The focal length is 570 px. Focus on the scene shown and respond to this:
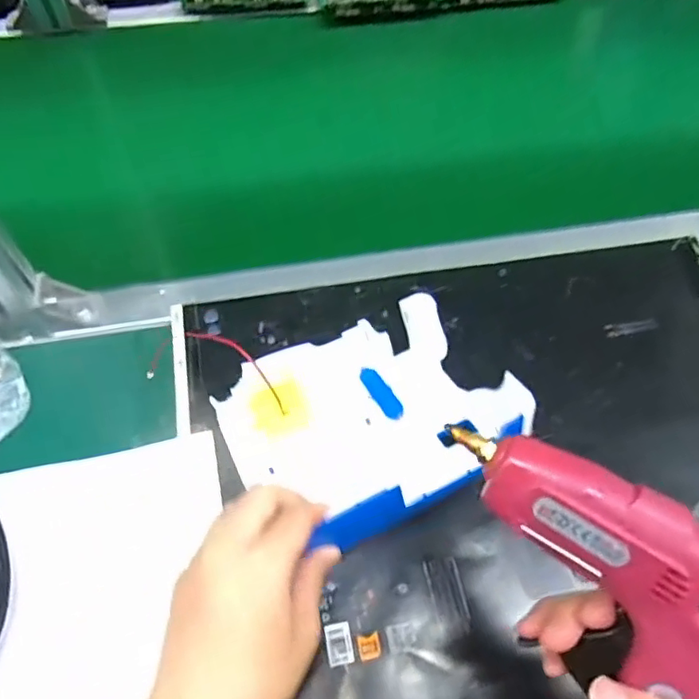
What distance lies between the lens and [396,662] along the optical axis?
0.369 m

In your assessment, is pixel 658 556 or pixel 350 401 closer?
pixel 658 556

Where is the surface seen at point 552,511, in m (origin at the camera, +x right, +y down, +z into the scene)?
(0.087, 0.069, 0.243)

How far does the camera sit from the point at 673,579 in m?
0.225

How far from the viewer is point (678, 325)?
0.492 meters

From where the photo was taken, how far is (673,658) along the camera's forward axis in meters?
0.234

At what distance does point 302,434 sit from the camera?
40.9cm

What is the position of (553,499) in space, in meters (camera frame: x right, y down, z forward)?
(0.087, 0.064, 0.242)

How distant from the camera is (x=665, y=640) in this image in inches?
9.18

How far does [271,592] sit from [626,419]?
325 mm

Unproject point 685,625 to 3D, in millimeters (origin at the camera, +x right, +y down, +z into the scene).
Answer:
(135, 111, 228)

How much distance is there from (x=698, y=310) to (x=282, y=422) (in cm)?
37.7

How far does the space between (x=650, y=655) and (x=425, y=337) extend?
0.828ft

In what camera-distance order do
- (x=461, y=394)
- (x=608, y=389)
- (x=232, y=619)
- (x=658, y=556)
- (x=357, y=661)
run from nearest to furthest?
1. (x=658, y=556)
2. (x=232, y=619)
3. (x=357, y=661)
4. (x=461, y=394)
5. (x=608, y=389)

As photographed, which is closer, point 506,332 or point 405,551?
point 405,551

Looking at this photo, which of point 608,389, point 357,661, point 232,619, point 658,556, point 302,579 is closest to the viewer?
point 658,556

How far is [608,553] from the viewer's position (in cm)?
23.5

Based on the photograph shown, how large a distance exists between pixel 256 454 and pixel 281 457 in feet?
0.057

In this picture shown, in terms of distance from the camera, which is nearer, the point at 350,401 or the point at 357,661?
the point at 357,661

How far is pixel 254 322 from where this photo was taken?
488 millimetres

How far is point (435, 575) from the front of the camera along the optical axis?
394 mm

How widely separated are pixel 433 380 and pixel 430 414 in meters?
0.029
